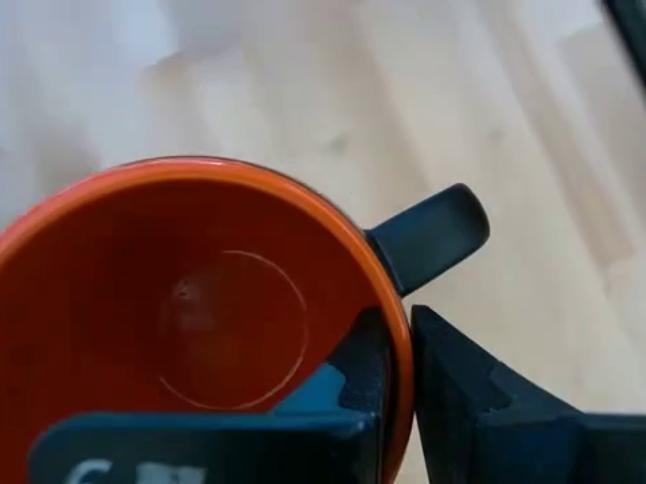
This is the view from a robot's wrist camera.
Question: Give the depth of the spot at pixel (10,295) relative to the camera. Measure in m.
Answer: 0.095

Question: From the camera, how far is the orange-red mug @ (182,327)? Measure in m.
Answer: 0.143

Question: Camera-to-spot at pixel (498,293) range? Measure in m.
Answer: 0.321

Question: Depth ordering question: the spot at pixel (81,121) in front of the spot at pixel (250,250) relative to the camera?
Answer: no

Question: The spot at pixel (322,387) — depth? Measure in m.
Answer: 0.065

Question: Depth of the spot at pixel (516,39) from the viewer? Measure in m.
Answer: 0.339

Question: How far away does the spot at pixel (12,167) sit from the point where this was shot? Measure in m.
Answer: 0.361

